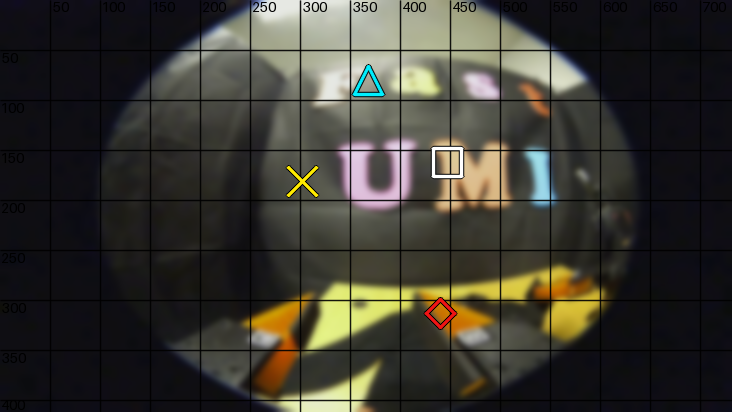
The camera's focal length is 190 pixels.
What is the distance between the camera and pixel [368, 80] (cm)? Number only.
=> 68.4
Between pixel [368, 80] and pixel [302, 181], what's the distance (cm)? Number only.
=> 65.5
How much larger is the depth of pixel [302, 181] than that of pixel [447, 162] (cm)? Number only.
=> 16.3
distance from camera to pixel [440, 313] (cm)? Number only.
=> 9.4
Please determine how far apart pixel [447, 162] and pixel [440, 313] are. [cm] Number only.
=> 62.0
